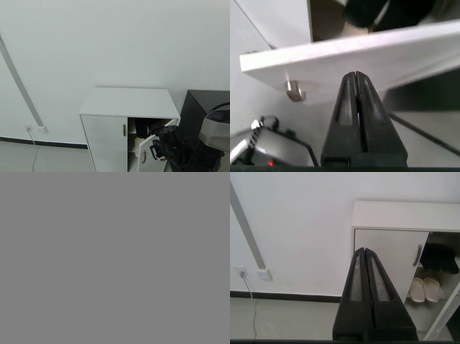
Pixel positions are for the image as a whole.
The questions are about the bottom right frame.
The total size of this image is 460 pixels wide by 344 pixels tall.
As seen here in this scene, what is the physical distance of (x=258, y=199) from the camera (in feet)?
2.40

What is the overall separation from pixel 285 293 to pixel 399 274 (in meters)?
0.84

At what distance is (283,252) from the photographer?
0.90 meters

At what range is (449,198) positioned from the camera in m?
0.67

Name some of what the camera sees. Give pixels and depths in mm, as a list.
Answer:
- cabinet (424,215): 550 mm

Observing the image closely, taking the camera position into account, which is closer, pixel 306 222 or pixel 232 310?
pixel 306 222

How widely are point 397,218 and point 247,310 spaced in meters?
1.14

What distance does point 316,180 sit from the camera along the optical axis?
0.66m

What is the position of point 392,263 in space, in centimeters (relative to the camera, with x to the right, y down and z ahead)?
(16.7, 1.8, 55.2)

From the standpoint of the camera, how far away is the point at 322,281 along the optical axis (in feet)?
3.35

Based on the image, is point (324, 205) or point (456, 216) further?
point (324, 205)

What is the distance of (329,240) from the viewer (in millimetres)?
831

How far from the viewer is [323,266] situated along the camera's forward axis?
94.4 centimetres

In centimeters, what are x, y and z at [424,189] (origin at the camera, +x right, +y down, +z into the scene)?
(33.4, -28.8, 65.4)

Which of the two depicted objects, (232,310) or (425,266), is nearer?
(425,266)

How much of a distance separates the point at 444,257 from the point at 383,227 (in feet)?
1.25

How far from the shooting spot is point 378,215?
1.768 ft

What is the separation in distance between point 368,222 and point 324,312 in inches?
30.77
